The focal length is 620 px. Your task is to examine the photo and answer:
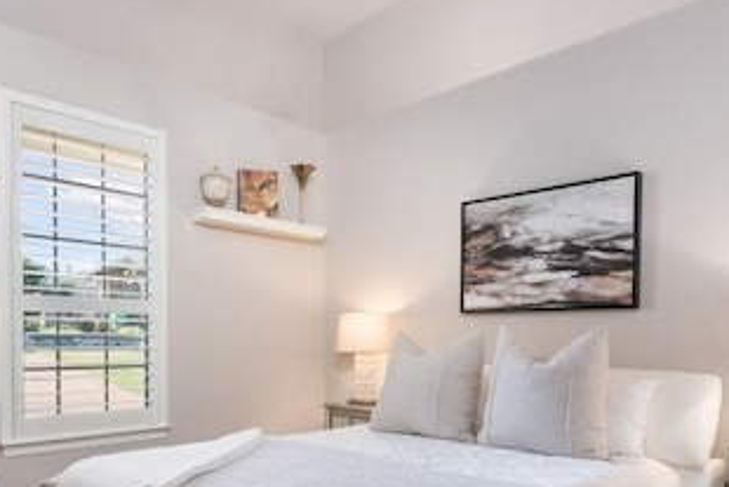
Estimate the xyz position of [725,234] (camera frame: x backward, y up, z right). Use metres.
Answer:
(-3.02, 0.01, 1.61)

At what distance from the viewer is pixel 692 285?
307 centimetres

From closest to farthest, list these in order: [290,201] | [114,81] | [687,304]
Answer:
[687,304], [114,81], [290,201]

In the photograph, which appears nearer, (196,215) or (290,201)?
(196,215)

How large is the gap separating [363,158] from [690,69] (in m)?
2.06

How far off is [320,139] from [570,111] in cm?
192

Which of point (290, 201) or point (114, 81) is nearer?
point (114, 81)

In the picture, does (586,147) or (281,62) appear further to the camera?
(281,62)

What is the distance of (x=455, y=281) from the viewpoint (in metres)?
3.94

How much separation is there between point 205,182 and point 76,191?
816 millimetres

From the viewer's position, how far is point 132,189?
3.62 m

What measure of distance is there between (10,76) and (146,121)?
30.0 inches

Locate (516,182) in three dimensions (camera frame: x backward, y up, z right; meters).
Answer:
(-3.75, 0.31, 0.84)

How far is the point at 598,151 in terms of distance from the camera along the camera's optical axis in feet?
11.3

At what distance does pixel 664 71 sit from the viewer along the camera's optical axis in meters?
3.30

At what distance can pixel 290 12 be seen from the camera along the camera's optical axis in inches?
175

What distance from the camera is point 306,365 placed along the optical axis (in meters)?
4.48

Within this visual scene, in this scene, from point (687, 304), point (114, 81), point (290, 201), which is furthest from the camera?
point (290, 201)

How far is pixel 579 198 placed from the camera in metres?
3.44

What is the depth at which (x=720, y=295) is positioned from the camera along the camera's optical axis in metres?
2.99

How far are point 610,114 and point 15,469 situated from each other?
3557 mm

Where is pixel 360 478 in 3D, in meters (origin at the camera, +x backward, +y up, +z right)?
(-1.90, -0.76, -0.02)

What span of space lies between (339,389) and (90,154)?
2317mm
